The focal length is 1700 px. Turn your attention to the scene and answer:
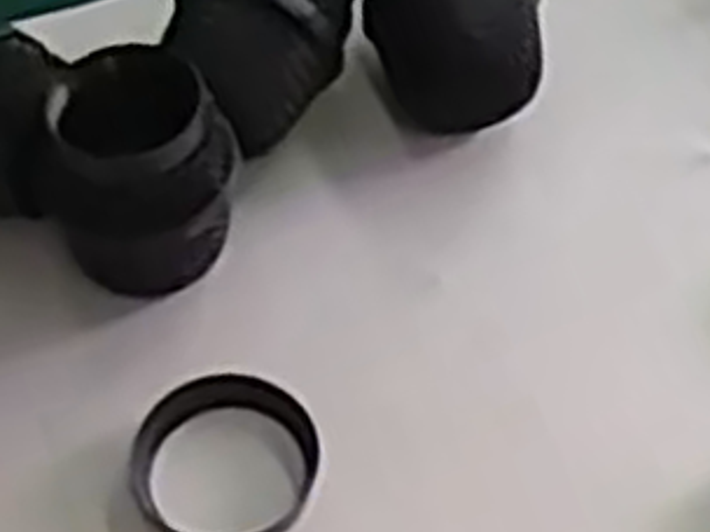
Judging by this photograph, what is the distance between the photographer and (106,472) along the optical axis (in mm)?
413

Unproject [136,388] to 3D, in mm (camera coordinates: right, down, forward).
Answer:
(-54, 30, 421)

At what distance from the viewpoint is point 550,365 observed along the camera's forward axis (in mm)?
422

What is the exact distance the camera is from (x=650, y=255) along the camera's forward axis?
0.445 metres

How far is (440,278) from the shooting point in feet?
1.443

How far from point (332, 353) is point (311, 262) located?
0.114 feet

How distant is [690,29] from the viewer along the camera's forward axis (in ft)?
1.597

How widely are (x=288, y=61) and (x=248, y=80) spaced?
0.012 metres

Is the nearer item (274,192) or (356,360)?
(356,360)

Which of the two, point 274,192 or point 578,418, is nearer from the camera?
point 578,418

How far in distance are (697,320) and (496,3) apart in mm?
99

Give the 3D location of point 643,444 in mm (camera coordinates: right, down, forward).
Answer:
(68, 42, 409)

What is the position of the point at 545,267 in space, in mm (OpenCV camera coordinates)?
(49, 0, 440)

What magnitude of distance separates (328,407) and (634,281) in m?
0.087

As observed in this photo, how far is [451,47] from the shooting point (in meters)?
0.460

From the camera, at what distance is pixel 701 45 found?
0.483 metres

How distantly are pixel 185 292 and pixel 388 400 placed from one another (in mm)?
64

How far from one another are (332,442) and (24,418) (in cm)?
7.7

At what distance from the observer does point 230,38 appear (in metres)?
0.446

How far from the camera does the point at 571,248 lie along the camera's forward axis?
1.460ft
